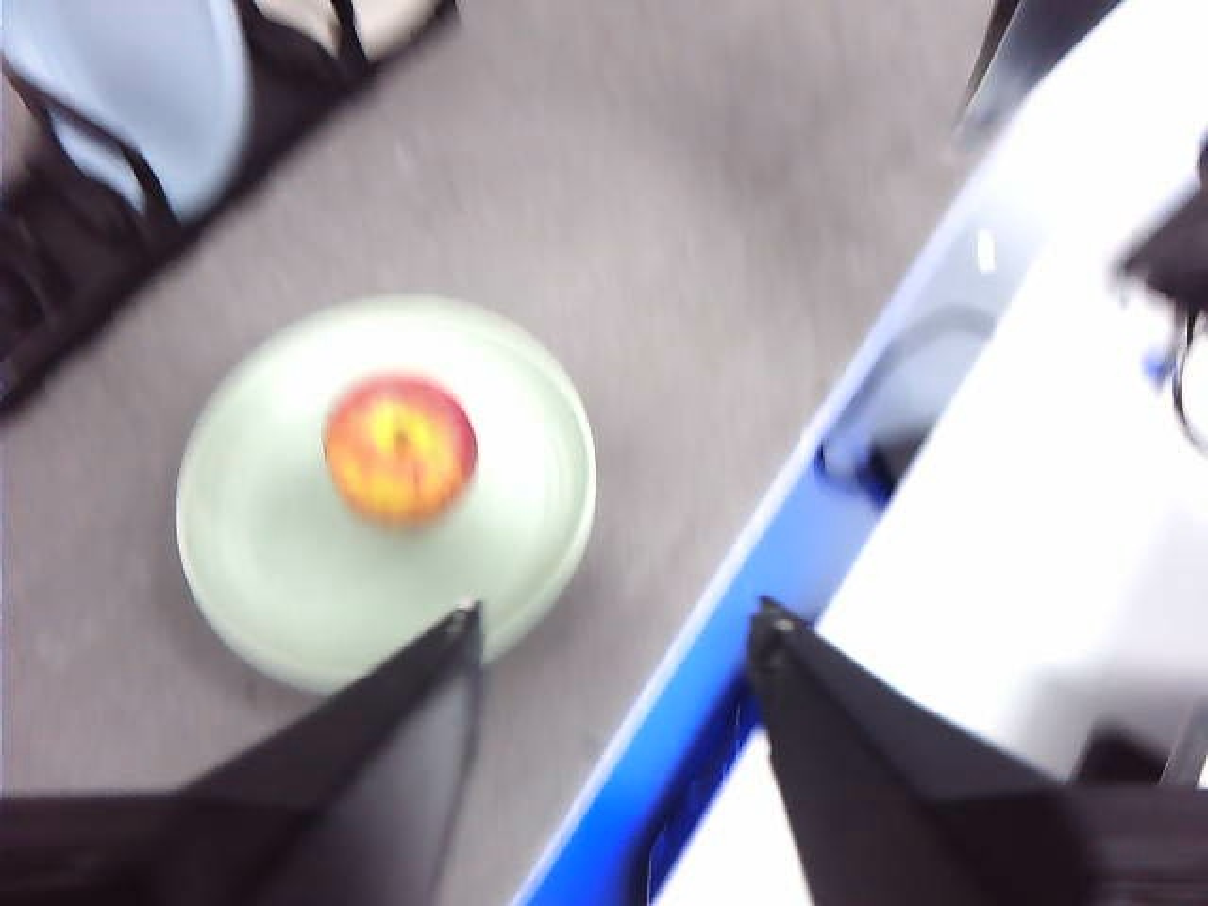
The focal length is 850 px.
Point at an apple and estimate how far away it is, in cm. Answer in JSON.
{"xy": [399, 448], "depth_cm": 38.3}
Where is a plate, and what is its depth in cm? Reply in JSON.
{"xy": [285, 569], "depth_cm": 42.3}
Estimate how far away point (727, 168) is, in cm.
52.0
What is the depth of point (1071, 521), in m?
0.423
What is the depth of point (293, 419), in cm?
44.7
